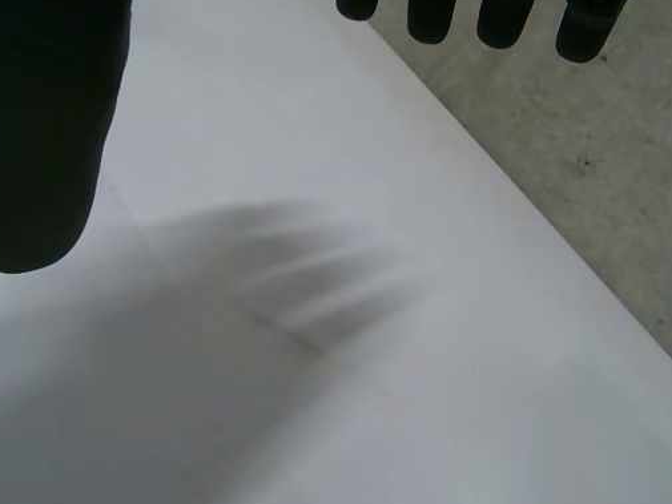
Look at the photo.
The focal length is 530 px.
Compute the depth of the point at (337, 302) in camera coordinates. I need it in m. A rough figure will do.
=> The point at (337, 302) sits about 0.25 m away.
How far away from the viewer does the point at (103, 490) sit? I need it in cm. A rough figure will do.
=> Somewhere near 14 cm.
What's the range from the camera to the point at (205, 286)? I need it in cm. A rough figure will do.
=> I'd estimate 21 cm.
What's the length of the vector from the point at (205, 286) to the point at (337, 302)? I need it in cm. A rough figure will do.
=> It comes to 7 cm.
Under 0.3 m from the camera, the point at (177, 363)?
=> yes
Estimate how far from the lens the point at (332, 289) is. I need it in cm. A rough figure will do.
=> Around 26 cm.
